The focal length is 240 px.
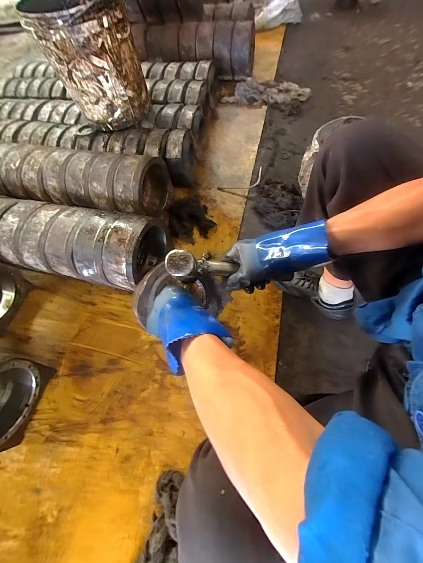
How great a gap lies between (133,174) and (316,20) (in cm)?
204.2

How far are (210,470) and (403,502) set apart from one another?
0.175 m

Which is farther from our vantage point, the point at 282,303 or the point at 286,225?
the point at 286,225

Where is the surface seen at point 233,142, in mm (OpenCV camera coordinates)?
(107, -661, 1074)

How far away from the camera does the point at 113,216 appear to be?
698mm

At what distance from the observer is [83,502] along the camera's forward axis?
65.3 centimetres

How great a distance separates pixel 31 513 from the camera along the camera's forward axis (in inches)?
25.78

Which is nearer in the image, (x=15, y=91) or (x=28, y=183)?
(x=28, y=183)

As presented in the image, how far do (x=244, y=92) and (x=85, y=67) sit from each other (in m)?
0.831

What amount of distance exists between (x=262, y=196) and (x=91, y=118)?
70.9 cm

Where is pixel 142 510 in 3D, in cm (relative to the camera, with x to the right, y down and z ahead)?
(-15.9, 53.1, 63.2)

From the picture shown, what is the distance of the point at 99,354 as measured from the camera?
0.789 metres

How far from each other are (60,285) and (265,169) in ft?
3.016

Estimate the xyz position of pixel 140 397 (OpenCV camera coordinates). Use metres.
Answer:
(-0.198, 0.324, 0.732)

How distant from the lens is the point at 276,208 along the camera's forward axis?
0.861m

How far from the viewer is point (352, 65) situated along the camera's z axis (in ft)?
4.081

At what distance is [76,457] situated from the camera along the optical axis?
69.2 cm

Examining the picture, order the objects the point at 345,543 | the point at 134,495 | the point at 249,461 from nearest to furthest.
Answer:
the point at 345,543 → the point at 249,461 → the point at 134,495

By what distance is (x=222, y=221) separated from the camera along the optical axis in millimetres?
913

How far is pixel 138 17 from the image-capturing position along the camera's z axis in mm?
1192

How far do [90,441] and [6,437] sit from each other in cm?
19.8

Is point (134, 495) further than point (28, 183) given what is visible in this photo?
No

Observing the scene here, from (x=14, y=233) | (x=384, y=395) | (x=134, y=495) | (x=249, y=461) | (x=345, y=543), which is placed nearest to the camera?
(x=345, y=543)
